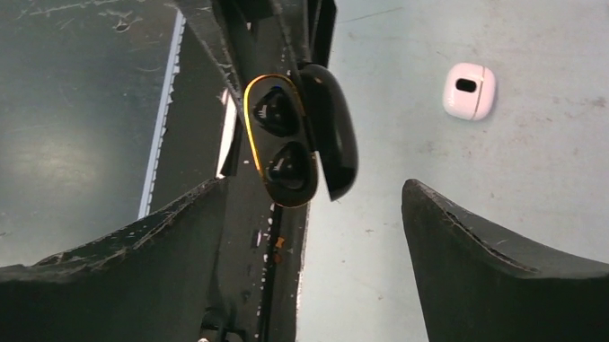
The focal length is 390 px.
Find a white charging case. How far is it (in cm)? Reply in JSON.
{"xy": [472, 83], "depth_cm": 35.4}
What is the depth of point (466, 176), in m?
0.360
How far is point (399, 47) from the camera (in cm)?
39.2
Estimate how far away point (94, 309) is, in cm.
6.4
